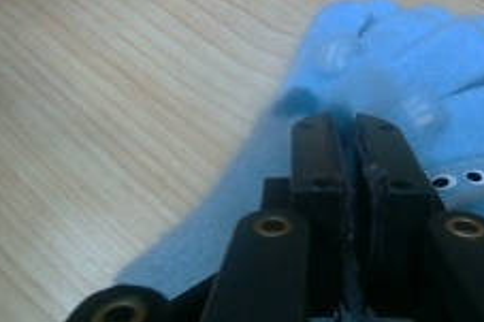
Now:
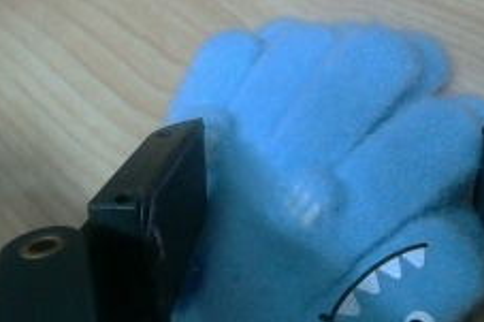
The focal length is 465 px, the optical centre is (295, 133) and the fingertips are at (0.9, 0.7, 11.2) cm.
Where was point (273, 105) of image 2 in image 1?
[394, 46]
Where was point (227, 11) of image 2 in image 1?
out of view
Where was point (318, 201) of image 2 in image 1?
[431, 114]
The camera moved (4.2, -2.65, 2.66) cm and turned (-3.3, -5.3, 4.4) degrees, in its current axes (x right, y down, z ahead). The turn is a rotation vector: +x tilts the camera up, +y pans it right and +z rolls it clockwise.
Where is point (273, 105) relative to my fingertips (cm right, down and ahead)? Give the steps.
In image 1: (394, 46)
Lens distortion: small
Corrected for the turn = (394, 46) rotated by (3.3, 5.3, -4.4) degrees = (433, 6)
Shift in x = 433 - 273 = 160 px
Pixels from centre = 433 - 295 = 138 px
Depth = (focal length * move right - pixels from centre * move ahead) / shift = (465 * 4.2 - 138 * 2.66) / 160 = (1953 - 367.08) / 160 = 1585.92 / 160 = 9.9 cm
Right of the camera = (x - centre x) * depth / focal length = (273 - 295) * 9.9 / 465 = -0.5 cm
Down from the camera = (y - centre y) * depth / focal length = (105 - 133) * 9.9 / 465 = -0.6 cm
From the fingertips = (right, down, depth) - fingertips = (-0.5, -0.6, 9.9) - (0.9, 0.7, 11.2) = (-1.4, -1.3, -1.3) cm
Is that point where the fingertips would close? maybe
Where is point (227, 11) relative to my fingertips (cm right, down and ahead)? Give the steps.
In image 1: out of view, so can't triangulate
Depth: about 14.9 cm
Right of the camera = (x - centre x) * depth / focal length = (227 - 295) * 14.9 / 465 = -2.2 cm
Down from the camera = (y - centre y) * depth / focal length = (11 - 133) * 14.9 / 465 = -3.9 cm
From the fingertips = (right, down, depth) - fingertips = (-2.2, -3.9, 14.9) - (0.9, 0.7, 11.2) = (-3.1, -4.6, 3.7) cm
Is that point where the fingertips would close? no
